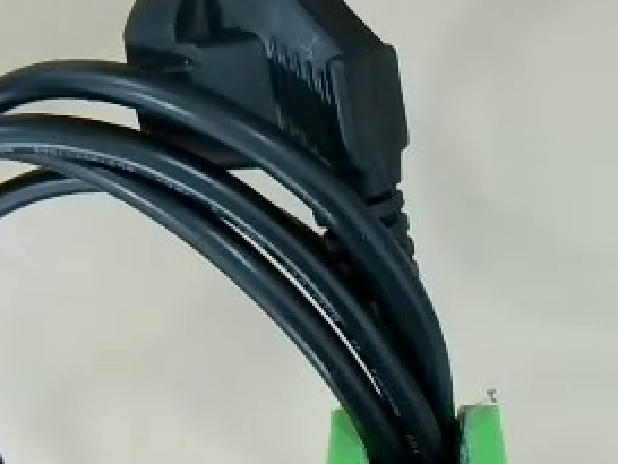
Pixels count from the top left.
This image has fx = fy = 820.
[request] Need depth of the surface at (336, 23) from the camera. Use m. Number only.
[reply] 0.114
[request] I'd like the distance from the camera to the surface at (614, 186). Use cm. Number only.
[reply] 28.9
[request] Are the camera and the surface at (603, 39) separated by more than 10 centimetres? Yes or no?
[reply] Yes
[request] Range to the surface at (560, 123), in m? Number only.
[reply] 0.288
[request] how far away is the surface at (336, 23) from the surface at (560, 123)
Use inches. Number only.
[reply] 7.7
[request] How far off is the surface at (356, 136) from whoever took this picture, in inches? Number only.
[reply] 4.6
